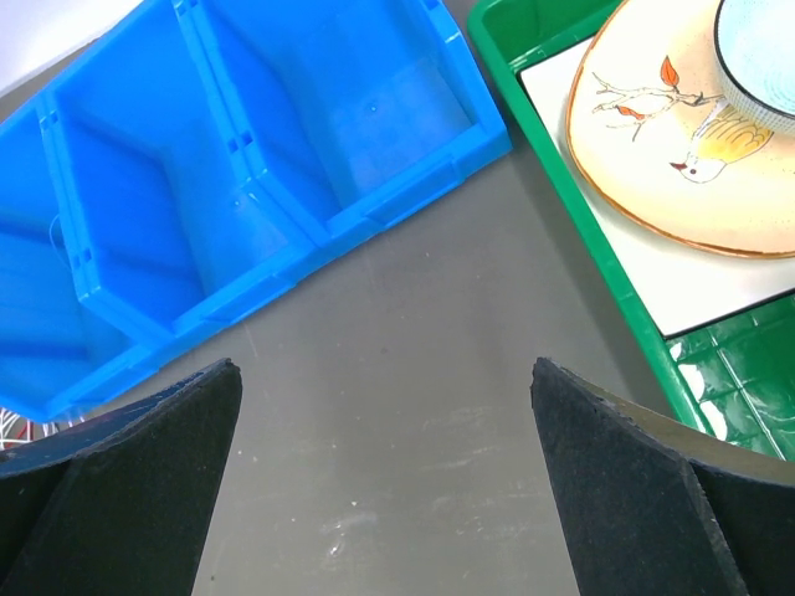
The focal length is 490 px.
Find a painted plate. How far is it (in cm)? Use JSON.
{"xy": [658, 139], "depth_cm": 30.8}
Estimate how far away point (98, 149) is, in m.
0.414
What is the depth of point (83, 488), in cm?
7.3
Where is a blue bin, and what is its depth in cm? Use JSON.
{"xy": [227, 143], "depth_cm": 32.0}
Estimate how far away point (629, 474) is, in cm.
8.9
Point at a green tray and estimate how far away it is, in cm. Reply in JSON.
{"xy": [727, 373], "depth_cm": 29.4}
